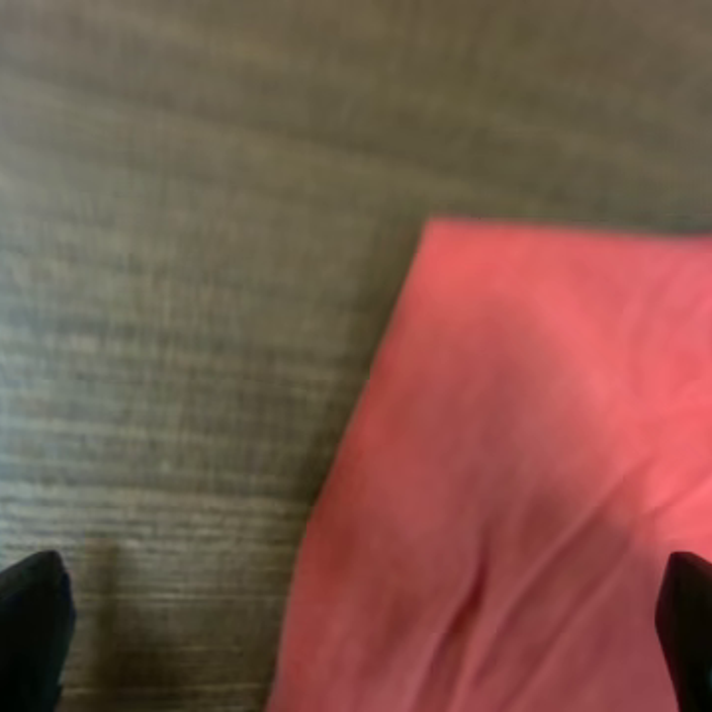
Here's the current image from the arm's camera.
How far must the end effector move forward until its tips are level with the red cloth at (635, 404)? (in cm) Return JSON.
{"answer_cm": 6.1}
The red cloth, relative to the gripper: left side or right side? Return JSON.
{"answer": "right"}
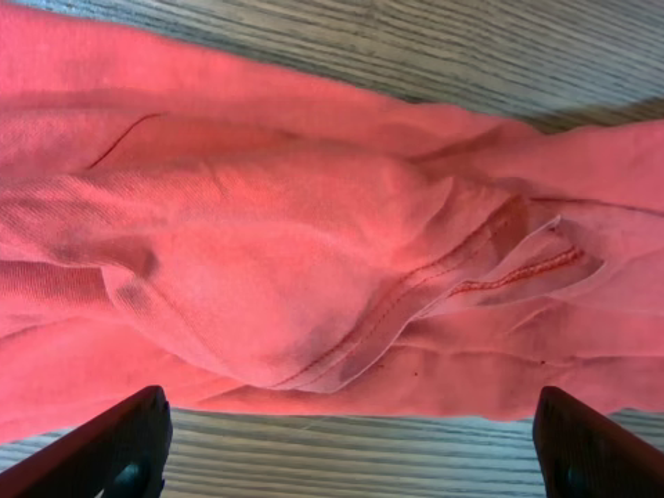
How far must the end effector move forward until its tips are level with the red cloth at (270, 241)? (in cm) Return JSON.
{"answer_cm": 7.5}
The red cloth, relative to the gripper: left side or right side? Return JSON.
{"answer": "left"}
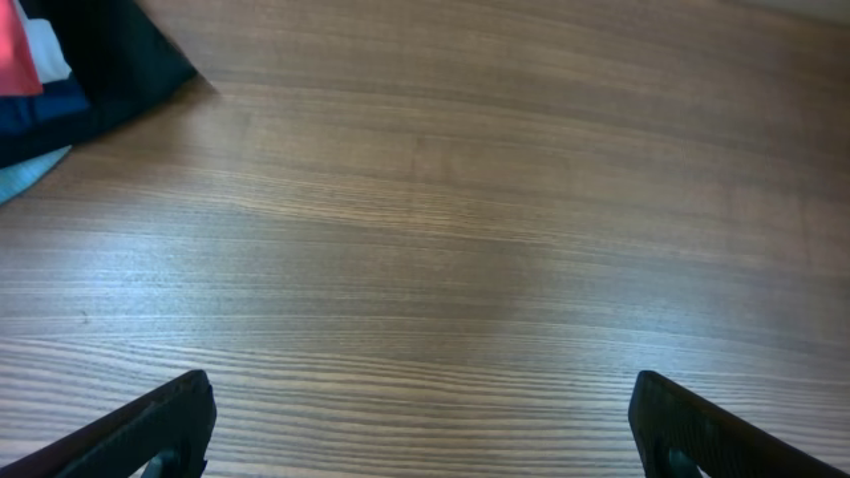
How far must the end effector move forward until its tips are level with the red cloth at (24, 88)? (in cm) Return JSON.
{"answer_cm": 22.5}
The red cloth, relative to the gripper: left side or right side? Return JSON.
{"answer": "left"}
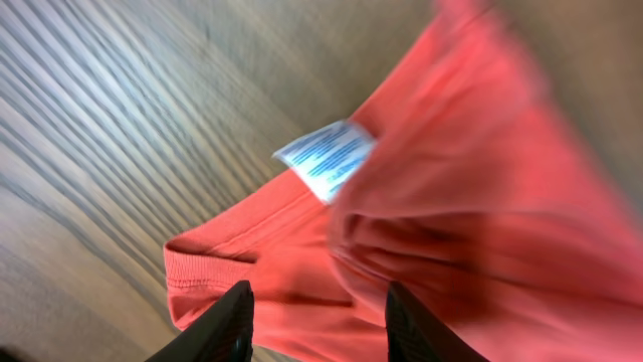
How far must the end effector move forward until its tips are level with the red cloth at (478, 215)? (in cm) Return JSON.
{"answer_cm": 5.2}
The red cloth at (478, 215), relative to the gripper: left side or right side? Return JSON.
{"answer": "right"}
